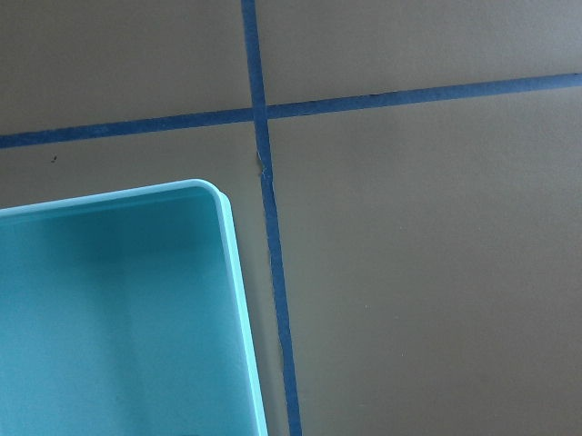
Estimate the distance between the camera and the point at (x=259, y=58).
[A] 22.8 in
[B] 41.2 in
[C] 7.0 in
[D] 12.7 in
[D] 12.7 in
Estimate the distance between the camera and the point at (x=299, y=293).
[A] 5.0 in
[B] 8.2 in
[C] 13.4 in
[C] 13.4 in
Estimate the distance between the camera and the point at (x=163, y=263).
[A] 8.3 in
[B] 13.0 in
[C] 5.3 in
[B] 13.0 in
